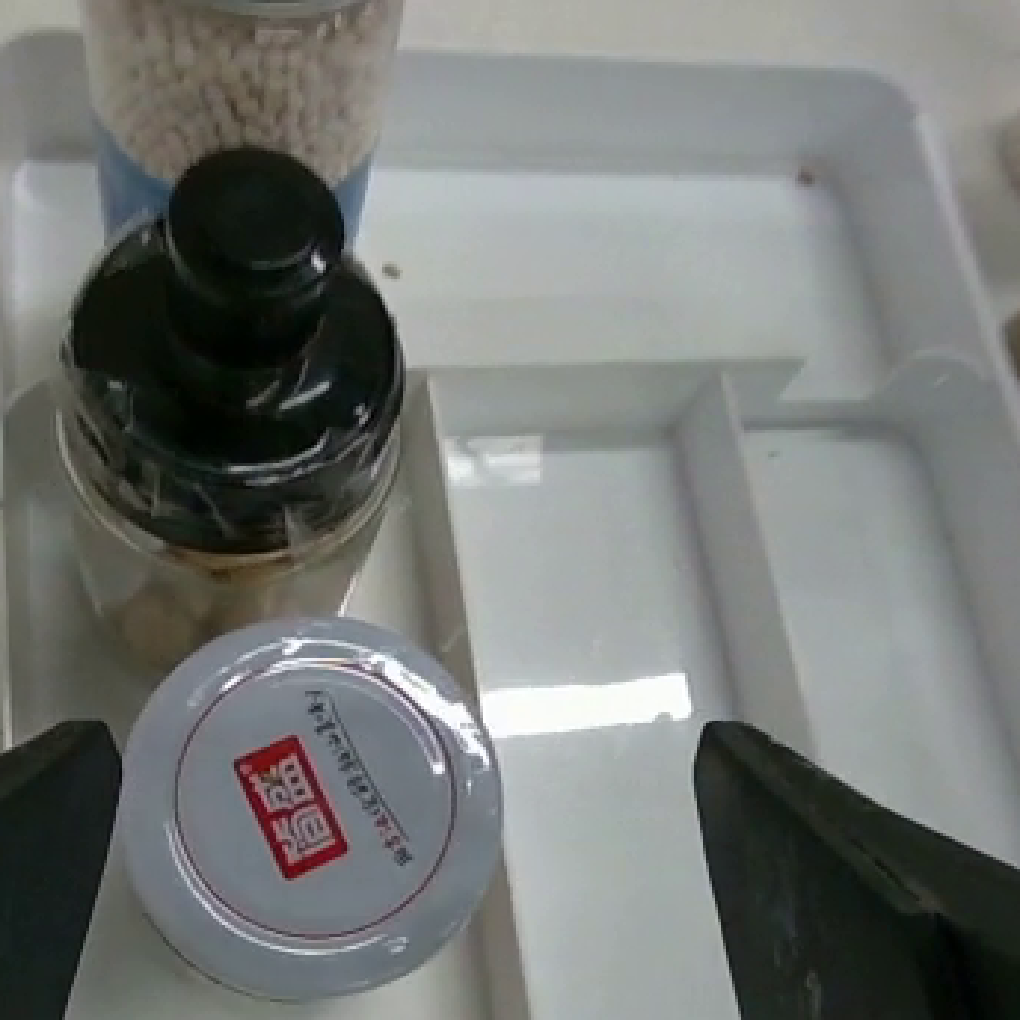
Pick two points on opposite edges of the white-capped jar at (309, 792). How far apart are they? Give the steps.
Actual size ≈ 6.0 cm
Endpoints: (309, 621), (309, 1000)
Size in pixels = 1000 − 621 = 379 px
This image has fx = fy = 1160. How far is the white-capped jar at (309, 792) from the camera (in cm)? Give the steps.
Distance = focal length × actual size ÷ size in pixels = 1160 × 6.0 ÷ 379 = 18.4 cm
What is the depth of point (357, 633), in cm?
19.3
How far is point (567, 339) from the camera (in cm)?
34.2
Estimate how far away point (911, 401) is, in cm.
33.6
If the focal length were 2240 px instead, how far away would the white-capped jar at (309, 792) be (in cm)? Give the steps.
Distance = focal length × actual size ÷ size in pixels = 2240 × 6.0 ÷ 379 = 35.5 cm
